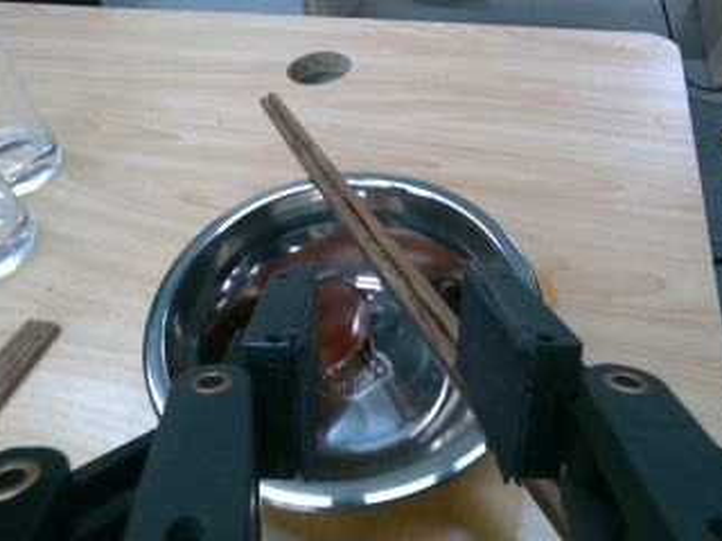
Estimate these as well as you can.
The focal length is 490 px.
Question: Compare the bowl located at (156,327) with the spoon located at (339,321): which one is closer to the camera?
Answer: The bowl.

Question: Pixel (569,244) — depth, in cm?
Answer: About 24 centimetres.

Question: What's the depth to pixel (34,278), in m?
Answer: About 0.26 metres.

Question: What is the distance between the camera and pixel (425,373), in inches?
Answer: About 8 inches.

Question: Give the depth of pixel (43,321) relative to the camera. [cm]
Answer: About 24 centimetres.

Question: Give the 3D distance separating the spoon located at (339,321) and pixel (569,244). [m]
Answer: About 0.12 metres.

